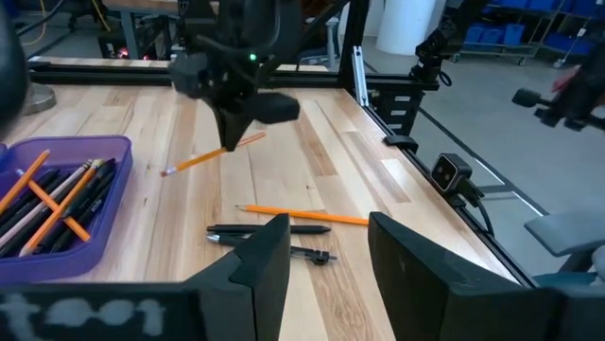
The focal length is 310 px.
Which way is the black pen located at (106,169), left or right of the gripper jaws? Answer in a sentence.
Relative to the gripper, the black pen located at (106,169) is on the left.
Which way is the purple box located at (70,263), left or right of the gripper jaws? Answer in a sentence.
Relative to the gripper, the purple box located at (70,263) is on the left.
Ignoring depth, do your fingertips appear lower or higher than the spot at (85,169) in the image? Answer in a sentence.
In the image, the fingertips appear lower than the spot at (85,169).
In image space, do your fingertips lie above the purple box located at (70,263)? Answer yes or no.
Yes.
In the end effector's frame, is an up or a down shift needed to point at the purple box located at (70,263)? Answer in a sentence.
For pointing at the purple box located at (70,263), the required vertical shift in the gripper's frame is down.
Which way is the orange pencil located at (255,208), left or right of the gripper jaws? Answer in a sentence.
Relative to the gripper, the orange pencil located at (255,208) is on the left.
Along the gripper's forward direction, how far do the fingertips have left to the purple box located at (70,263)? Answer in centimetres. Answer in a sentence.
Along the tool axis, the purple box located at (70,263) sits beyond the tool tip by 13.4 centimetres.
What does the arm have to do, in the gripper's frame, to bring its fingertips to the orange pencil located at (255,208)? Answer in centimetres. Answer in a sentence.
In the gripper's own frame, the offset from the fingertips to the orange pencil located at (255,208) is 7.4 centimetres left, 12.0 centimetres down and 25.6 centimetres forward.
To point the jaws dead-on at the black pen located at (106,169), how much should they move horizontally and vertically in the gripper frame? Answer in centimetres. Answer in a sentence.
To center the black pen located at (106,169) on the tool axis, the gripper moves 27.4 centimetres left and 7.6 centimetres down.
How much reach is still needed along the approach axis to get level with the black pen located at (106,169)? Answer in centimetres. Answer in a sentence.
Only counting the approach direction, the black pen located at (106,169) is forward of the fingertip plane by 28.4 centimetres.
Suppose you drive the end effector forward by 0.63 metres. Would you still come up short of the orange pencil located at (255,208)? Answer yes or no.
No
